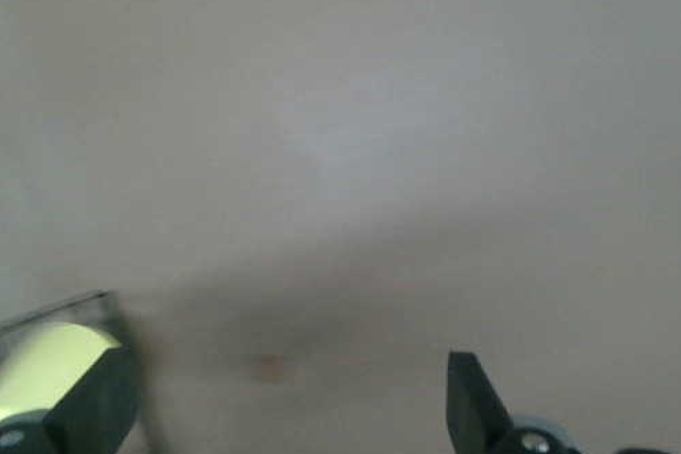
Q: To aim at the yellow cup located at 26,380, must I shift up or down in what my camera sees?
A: Down in the wrist-cam view.
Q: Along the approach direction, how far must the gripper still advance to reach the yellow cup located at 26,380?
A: 15.2 cm or so.
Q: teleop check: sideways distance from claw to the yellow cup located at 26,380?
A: About 17.5 cm left, I think.
